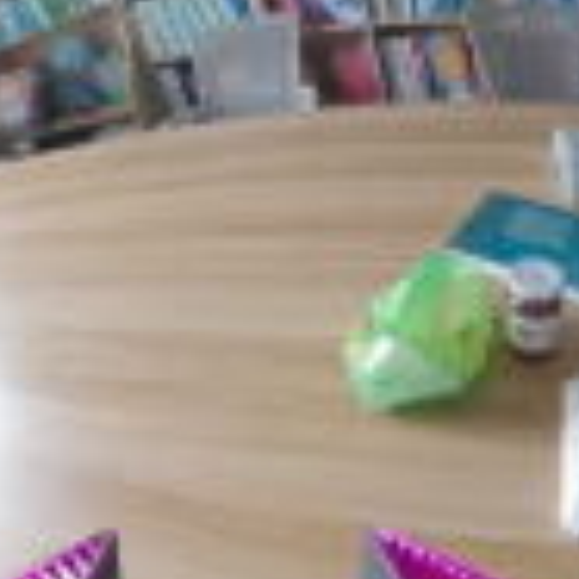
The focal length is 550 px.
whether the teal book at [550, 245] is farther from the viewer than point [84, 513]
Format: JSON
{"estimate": true}

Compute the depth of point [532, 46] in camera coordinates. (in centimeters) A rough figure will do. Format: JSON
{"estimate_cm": 136}

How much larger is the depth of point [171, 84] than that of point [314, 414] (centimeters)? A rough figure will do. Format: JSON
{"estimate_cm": 176}

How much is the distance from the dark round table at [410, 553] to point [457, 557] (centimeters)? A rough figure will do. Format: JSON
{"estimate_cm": null}

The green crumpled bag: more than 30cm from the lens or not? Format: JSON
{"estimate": true}

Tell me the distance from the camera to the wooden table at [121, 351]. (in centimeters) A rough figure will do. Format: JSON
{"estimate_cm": 66}

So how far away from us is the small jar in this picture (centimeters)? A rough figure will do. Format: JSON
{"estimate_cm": 47}

